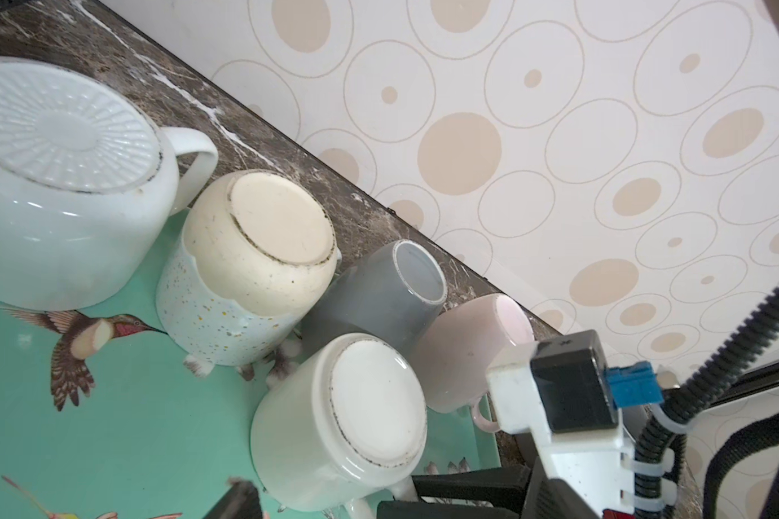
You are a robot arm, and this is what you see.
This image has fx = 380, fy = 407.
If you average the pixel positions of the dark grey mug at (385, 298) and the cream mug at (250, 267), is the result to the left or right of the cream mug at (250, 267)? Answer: right
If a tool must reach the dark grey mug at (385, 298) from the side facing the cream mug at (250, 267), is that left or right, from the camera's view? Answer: left
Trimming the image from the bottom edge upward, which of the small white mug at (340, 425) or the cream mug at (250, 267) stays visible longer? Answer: the cream mug
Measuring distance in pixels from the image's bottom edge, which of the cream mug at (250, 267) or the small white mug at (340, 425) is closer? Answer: the small white mug
